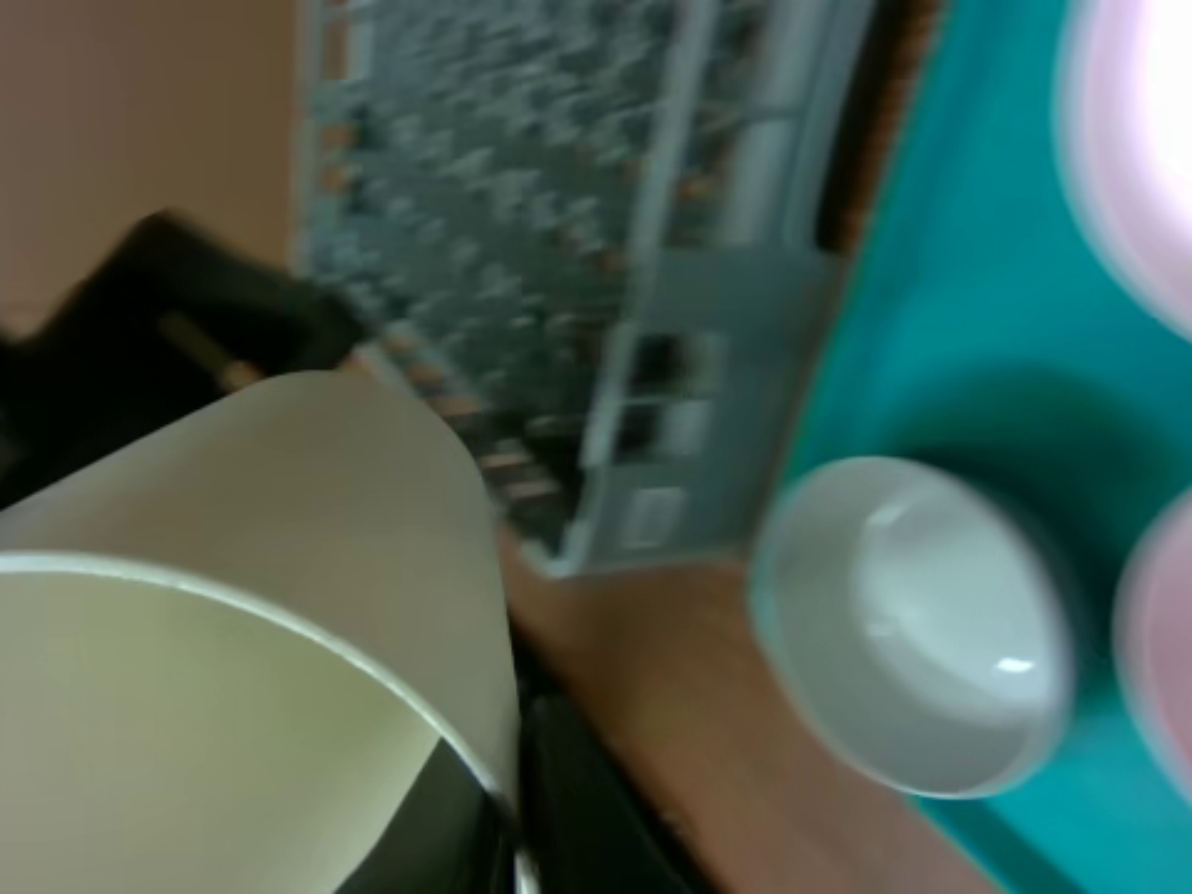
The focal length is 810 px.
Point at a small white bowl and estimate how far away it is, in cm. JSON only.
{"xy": [910, 622], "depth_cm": 32.3}
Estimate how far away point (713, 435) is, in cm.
36.1
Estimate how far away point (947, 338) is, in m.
0.305
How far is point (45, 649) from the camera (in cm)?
11.1
